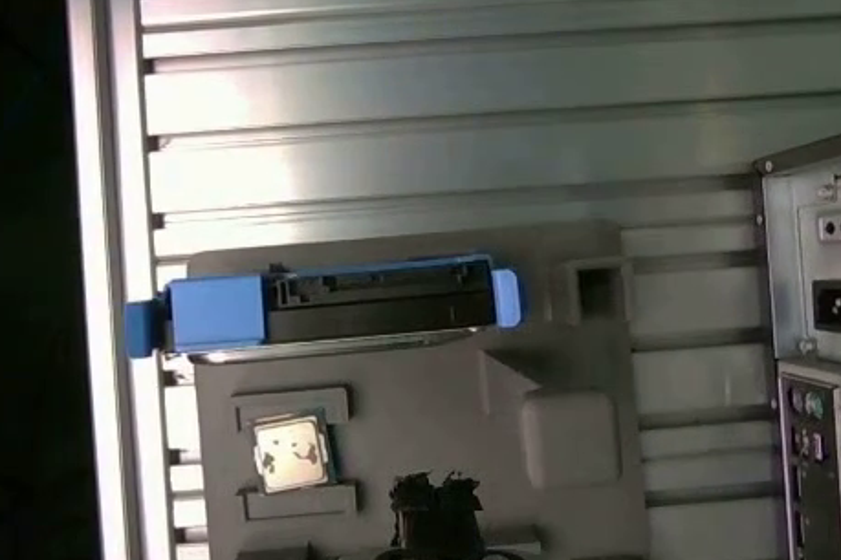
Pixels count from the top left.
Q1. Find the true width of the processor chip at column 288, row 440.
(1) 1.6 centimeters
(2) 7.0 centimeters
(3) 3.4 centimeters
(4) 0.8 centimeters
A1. (3) 3.4 centimeters

